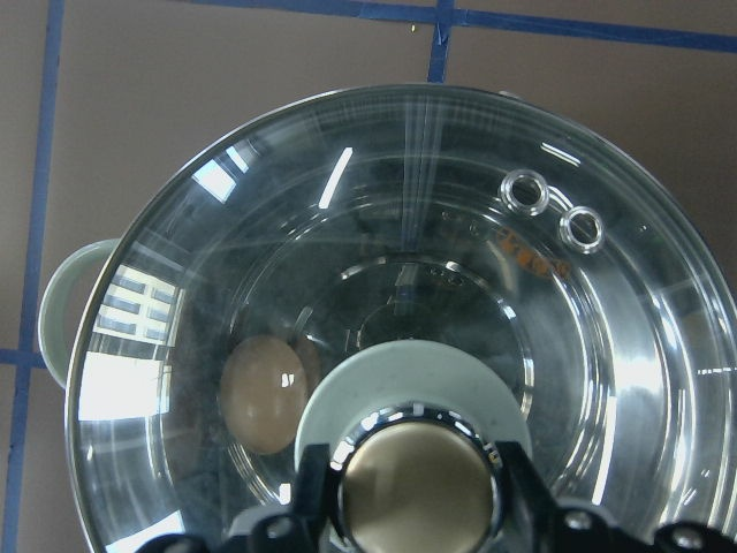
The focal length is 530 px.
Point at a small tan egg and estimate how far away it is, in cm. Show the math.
Location: (265, 380)
Opposite edges: (263, 335), (263, 453)
Size in pixels = 453 - 335 = 118 px
Real size ≈ 5.7 cm
Depth = focal length · real size / size in pixels = 530 · 5.7 / 118 = 25.6 cm
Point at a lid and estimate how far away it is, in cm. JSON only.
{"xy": [458, 218], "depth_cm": 26.1}
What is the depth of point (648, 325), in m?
0.216
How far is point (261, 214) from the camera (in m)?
0.234
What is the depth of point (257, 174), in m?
0.211
